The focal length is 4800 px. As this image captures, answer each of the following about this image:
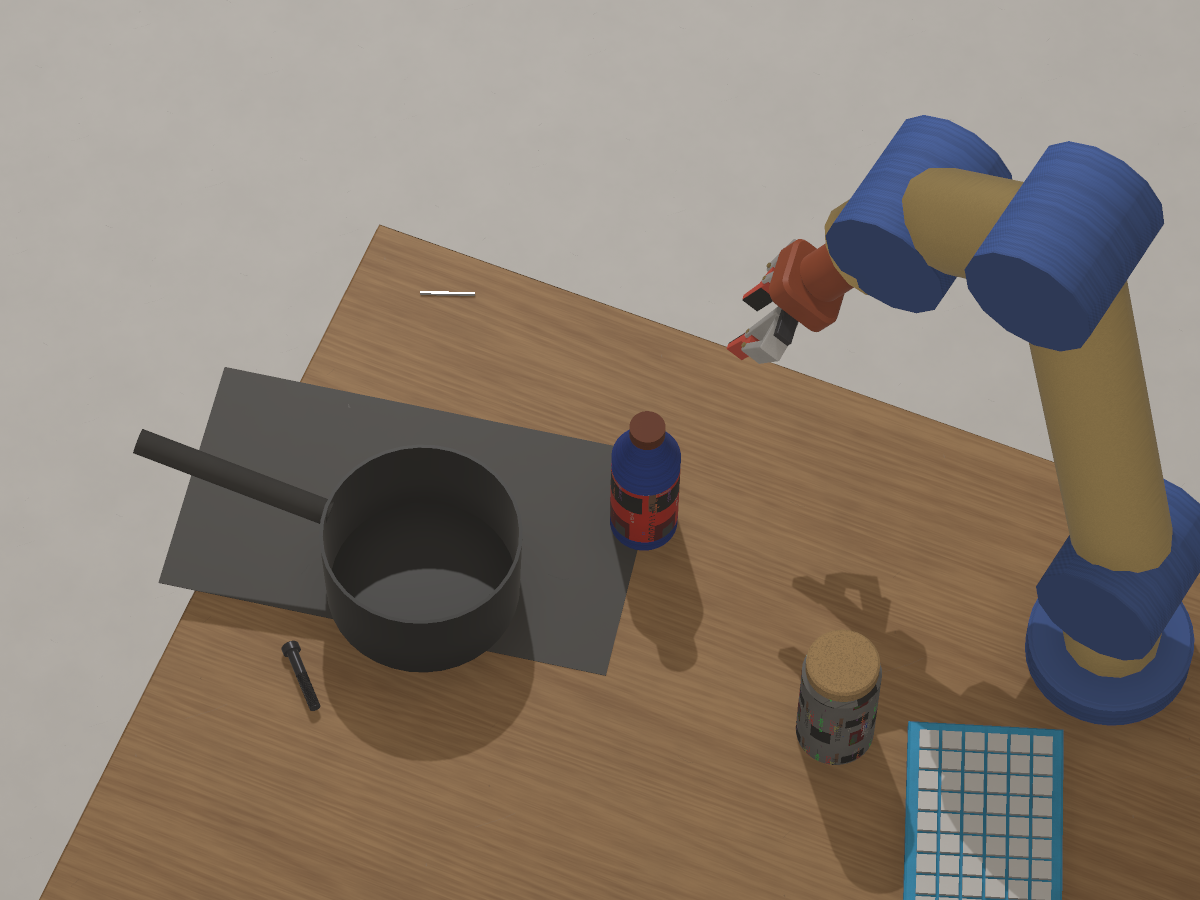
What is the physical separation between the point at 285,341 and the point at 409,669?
101.9 cm

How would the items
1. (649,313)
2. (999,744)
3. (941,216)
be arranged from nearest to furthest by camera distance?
(941,216) → (999,744) → (649,313)

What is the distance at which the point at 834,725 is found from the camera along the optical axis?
394.3 centimetres

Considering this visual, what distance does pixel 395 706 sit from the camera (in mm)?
4036

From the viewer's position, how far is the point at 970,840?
13.002 feet

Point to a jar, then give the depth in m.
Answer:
(838,697), 3.904 m

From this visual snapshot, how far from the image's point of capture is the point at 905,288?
380.4 centimetres

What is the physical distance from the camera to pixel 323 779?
400.2 centimetres

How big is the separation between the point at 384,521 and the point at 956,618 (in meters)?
0.496

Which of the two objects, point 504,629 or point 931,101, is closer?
point 504,629

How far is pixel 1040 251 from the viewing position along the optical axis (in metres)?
3.537

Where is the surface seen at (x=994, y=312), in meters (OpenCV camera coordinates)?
(0.297, -0.104, 3.614)

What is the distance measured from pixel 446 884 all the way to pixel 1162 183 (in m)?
1.510

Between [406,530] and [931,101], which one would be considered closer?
[406,530]

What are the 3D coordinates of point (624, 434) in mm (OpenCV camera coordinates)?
(21, -13, 4022)

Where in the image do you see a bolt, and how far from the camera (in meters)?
(301, 673), 4.036 meters

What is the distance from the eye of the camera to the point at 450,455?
159.56 inches

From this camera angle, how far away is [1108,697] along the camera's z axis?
157.83 inches

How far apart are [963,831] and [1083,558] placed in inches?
10.24
